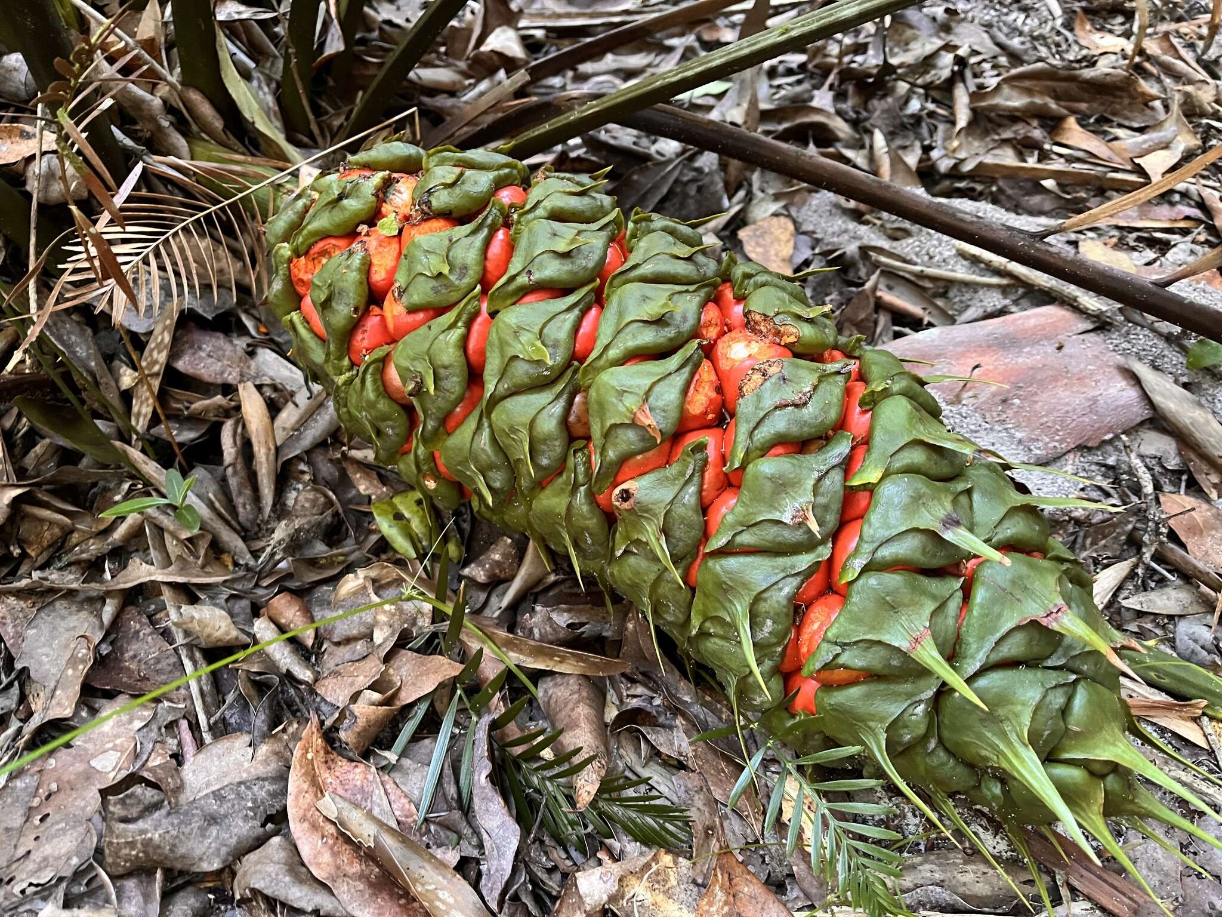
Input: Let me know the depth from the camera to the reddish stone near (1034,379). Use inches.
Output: 20.1
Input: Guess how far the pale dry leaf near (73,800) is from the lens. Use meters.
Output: 0.426
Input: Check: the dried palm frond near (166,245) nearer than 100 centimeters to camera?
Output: yes
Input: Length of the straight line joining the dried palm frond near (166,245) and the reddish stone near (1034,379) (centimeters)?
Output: 39.4
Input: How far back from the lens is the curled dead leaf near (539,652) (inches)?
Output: 18.3
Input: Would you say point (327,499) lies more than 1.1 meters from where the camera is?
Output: no
